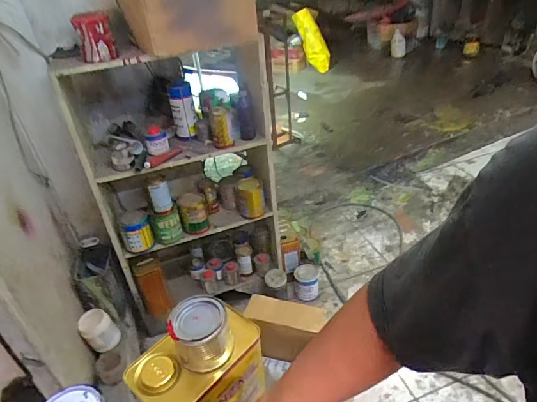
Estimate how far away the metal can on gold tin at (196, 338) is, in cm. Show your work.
Edges: (200, 294), (200, 372)
Physical span ≈ 10.2 cm
Apparent span = 372 − 294 = 78 px
Focal length ≈ 390 px
Depth = focal length × physical span ÷ apparent span = 390 × 10.2 ÷ 78 = 51.0 cm
